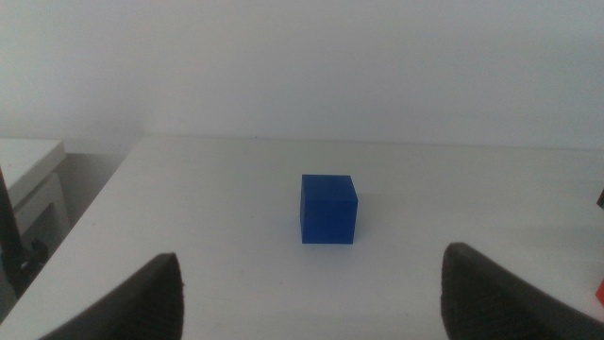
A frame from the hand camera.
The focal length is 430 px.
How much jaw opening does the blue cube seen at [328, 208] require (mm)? 52mm
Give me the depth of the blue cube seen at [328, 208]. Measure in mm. 390mm
